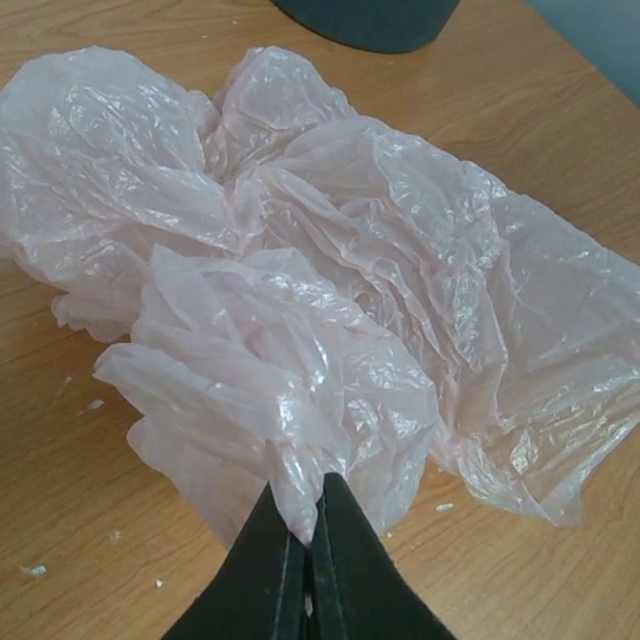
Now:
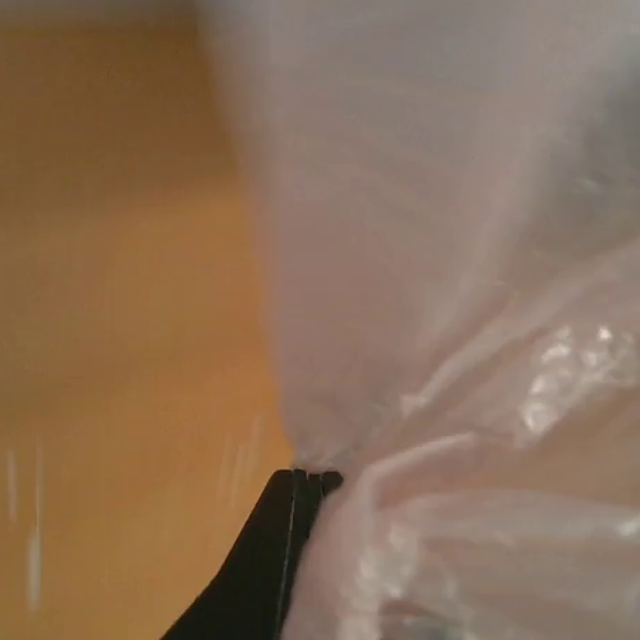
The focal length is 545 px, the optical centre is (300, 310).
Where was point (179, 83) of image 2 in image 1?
out of view
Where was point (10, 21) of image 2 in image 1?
out of view
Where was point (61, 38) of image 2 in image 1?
out of view
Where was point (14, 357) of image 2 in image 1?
out of view
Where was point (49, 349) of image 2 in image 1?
out of view
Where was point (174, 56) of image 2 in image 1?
out of view
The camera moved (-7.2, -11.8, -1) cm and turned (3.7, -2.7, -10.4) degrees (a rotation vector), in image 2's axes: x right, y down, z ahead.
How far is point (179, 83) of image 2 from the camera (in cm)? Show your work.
Same point in image 1: out of view, so can't triangulate
Depth by eye ~ 43.9 cm
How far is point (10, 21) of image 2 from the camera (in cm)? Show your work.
Same point in image 1: out of view, so can't triangulate
Depth by eye ~ 41.4 cm
